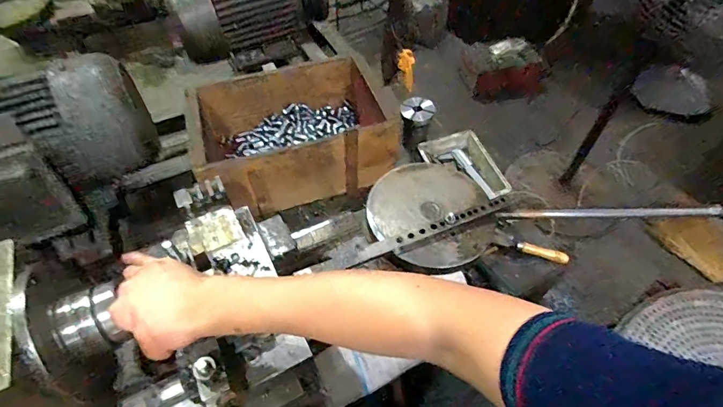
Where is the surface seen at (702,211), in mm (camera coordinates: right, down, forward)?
(534, 13, 623)

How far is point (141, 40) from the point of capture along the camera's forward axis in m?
1.05

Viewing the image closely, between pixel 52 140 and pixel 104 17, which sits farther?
pixel 104 17

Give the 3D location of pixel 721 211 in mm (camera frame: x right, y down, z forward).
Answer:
(564, 13, 624)

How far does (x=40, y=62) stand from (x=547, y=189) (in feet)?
6.31

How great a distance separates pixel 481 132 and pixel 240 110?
62.43 inches

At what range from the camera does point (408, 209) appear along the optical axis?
59.8cm

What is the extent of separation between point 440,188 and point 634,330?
423 millimetres

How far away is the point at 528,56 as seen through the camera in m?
2.04

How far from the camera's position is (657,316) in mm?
687

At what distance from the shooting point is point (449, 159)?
0.84 metres

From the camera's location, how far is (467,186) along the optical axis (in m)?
0.62

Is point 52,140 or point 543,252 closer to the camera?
point 52,140

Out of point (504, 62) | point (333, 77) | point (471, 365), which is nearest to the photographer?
point (471, 365)

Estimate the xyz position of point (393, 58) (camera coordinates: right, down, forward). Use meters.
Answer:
(0.080, -0.358, 0.987)

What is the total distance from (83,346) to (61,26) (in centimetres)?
106.9

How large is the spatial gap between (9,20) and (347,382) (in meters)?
1.24

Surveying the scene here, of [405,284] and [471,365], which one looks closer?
[471,365]

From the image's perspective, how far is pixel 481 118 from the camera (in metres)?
2.13

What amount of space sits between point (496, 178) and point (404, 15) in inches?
76.33

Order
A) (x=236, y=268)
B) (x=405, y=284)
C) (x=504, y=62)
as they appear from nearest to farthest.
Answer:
(x=405, y=284), (x=236, y=268), (x=504, y=62)

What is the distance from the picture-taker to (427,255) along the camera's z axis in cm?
55.4

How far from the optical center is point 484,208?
23.11 inches
